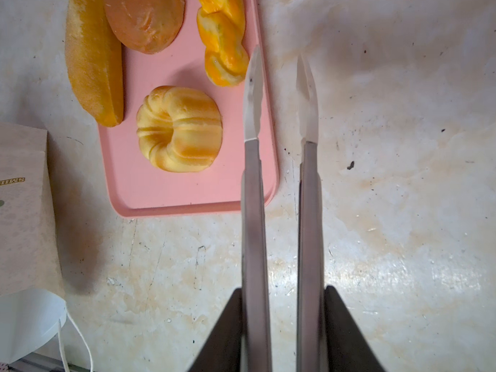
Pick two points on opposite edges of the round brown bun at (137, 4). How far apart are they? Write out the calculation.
Actual size ≈ 8.3 cm
Opposite edges: (104, 4), (184, 4)
Size in pixels = 184 - 104 = 80 px
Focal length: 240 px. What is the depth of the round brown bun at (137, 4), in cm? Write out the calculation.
Depth = focal length * actual size / size in pixels = 240 * 8.3 / 80 = 24.9 cm
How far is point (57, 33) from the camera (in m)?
0.386
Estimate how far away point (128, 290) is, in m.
0.366
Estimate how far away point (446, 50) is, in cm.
18.1
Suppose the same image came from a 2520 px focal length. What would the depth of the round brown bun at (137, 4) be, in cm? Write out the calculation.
Depth = focal length * actual size / size in pixels = 2520 * 8.3 / 80 = 261.4 cm
